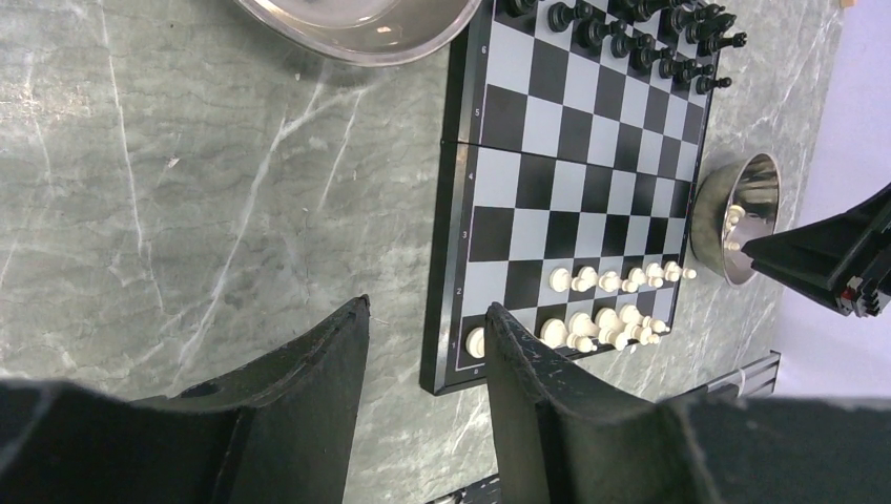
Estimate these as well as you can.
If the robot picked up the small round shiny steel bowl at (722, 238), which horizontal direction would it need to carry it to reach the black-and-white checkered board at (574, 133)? left
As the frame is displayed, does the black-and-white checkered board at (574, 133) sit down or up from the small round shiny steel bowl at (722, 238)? up
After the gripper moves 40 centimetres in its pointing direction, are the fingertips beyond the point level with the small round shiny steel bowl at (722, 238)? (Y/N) Y
